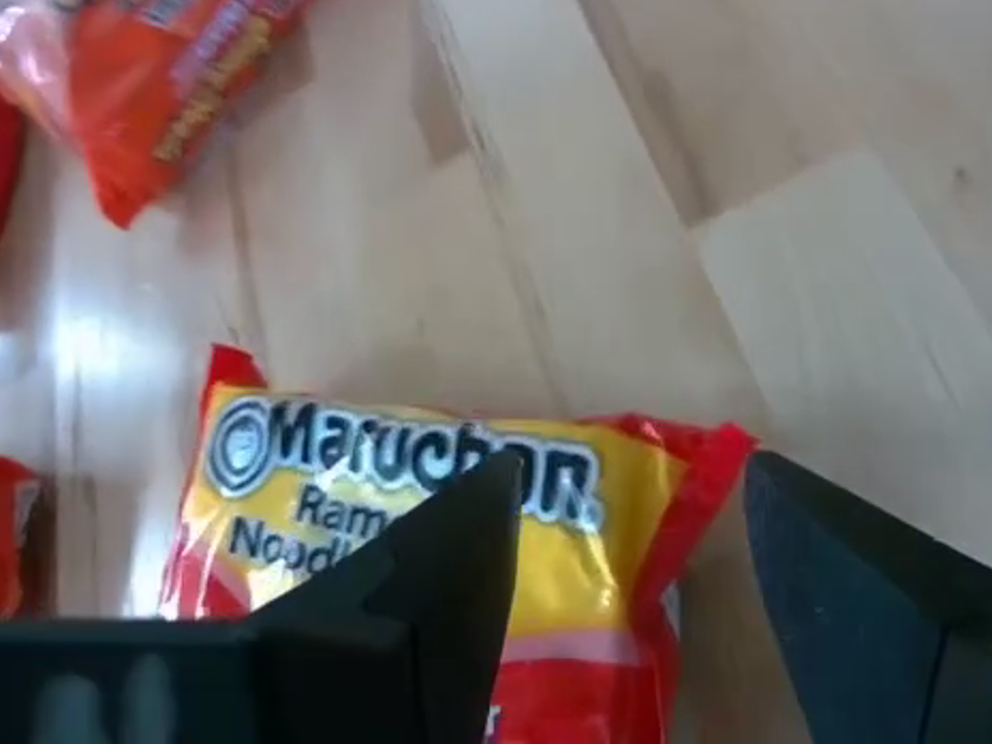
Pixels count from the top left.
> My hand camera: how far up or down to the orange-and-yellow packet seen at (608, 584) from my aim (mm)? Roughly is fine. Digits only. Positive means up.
-19
